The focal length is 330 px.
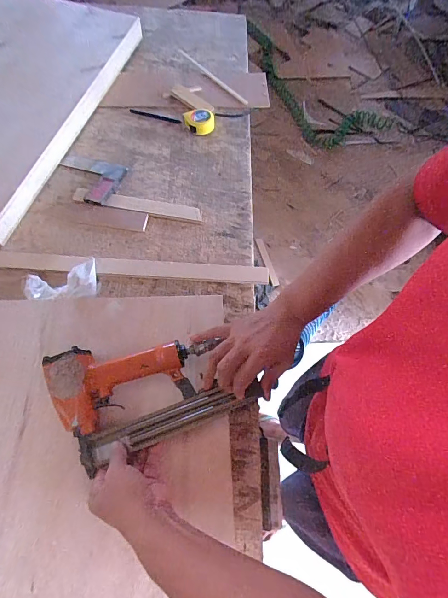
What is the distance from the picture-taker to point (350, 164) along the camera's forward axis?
1.98 m

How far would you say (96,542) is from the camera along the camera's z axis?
0.44 metres

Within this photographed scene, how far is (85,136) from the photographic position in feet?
2.58

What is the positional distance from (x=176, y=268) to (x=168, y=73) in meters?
0.56

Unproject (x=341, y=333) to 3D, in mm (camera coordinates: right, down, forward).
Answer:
(506, 148, 1428)

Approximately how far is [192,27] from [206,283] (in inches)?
31.04

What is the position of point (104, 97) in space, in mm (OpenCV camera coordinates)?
(-297, -498, 819)

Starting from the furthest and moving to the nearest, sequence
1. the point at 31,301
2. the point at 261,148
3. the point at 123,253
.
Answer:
the point at 261,148 → the point at 123,253 → the point at 31,301

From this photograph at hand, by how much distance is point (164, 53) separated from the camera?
0.90 m

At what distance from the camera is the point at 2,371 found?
20.51 inches

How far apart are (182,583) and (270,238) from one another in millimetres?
1435

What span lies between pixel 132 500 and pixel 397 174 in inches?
81.63

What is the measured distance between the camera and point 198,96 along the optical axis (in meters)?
0.85

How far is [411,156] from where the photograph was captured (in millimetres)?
1890

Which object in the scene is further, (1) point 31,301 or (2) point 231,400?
(1) point 31,301

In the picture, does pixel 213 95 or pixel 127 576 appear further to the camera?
pixel 213 95

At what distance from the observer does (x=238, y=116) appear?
32.82 inches

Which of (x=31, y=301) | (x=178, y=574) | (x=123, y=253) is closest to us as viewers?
(x=178, y=574)

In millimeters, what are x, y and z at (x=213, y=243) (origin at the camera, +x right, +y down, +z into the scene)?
(-22, -114, 681)

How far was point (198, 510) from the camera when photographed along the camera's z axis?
1.489 ft

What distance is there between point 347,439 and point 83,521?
0.37 metres

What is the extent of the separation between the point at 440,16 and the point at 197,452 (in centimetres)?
276.3

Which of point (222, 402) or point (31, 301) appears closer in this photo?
point (222, 402)
